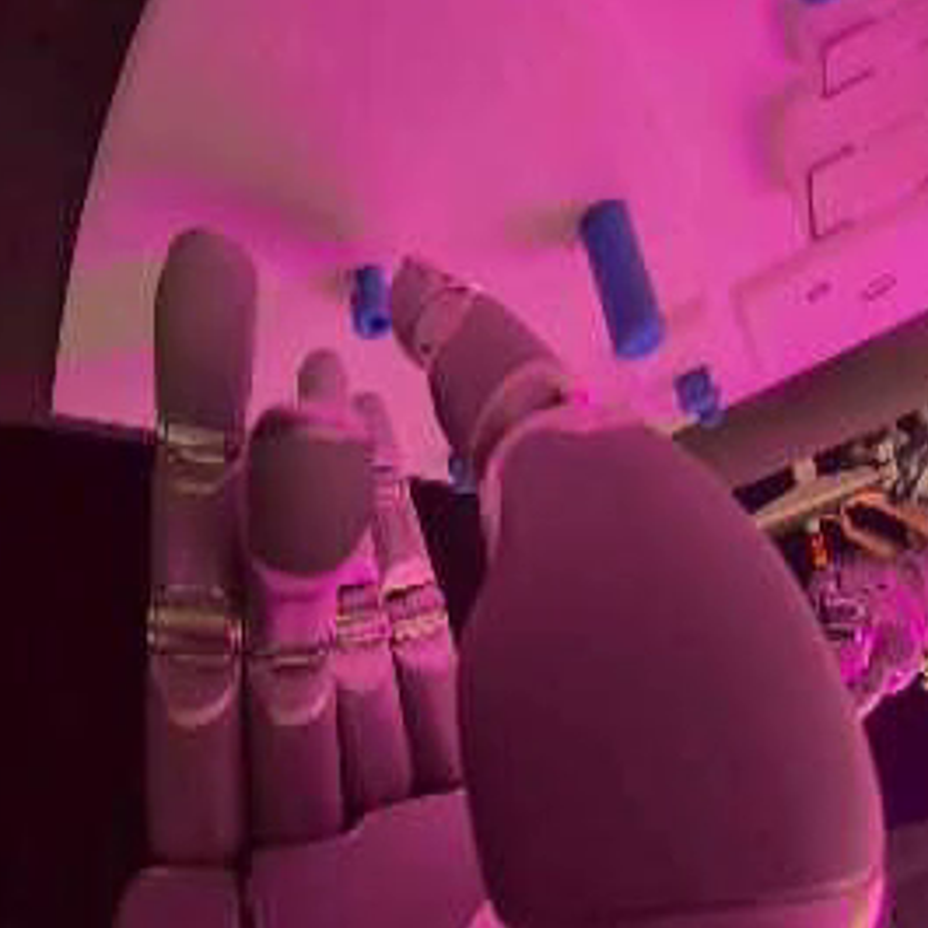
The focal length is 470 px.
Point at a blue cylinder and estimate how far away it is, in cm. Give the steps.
Location: (607, 232)
Edges: (595, 204), (646, 357)
Size in the image = √((646 - 595)² + (357 - 204)²) = 161 px
Real size ≈ 4.2 cm
Depth = focal length × real size / size in the image = 470 × 4.2 / 161 = 12.3 cm
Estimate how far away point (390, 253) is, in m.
0.141
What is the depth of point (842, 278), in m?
0.194
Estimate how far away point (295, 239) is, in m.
0.125
